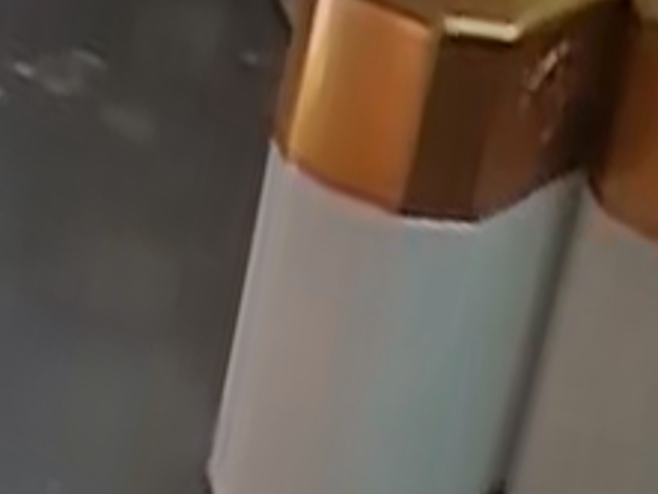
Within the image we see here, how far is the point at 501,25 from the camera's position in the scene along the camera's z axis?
379 mm

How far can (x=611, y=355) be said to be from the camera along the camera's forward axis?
1.591 ft

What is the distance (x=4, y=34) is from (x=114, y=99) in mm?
36

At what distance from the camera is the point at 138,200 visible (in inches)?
23.28

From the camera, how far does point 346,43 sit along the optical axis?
40.2 cm

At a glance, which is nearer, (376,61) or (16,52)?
(376,61)

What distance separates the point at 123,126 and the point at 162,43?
0.123 ft

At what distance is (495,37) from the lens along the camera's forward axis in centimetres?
38.2

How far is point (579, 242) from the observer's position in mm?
439

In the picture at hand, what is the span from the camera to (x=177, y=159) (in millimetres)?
596

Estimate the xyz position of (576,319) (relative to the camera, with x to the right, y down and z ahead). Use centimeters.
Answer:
(5.3, 1.6, 47.6)

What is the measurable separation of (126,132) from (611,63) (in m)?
0.237

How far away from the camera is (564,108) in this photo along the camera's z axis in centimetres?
40.3

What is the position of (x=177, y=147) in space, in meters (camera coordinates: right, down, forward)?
(-0.041, -0.027, 0.602)

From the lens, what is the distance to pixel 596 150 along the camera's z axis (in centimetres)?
42.1

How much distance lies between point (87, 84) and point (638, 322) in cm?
20.9

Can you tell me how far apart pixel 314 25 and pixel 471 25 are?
41 millimetres

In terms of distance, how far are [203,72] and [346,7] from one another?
24.4 centimetres

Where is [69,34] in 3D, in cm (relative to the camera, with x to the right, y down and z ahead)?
(-7.2, -5.9, 61.9)
